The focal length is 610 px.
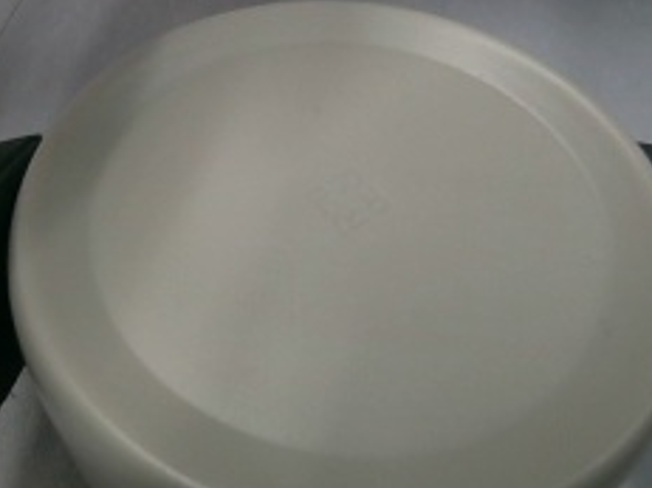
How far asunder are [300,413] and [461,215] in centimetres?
3.2

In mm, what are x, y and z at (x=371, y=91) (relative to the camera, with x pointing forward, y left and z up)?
(87, -6, 22)

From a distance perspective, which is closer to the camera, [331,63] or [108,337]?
[108,337]

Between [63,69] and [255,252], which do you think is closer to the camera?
[255,252]

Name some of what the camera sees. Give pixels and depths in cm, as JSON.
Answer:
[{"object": "cream lid", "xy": [348, 269], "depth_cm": 7.3}]

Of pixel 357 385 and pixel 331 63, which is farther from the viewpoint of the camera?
pixel 331 63

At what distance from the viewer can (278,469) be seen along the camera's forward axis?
2.36 inches

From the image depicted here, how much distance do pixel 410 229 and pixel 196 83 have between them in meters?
0.036

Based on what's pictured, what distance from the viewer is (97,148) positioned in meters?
0.078

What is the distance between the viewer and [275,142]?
0.081 metres

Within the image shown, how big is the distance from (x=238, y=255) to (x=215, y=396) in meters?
0.017

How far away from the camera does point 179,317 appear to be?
0.224 feet

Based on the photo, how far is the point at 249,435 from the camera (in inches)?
2.44

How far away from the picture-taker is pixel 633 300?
7.3cm

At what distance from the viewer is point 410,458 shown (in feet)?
0.202

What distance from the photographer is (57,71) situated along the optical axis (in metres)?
0.125

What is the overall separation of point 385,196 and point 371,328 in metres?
0.018

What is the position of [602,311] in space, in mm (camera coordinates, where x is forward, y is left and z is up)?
(72, -32, -8)
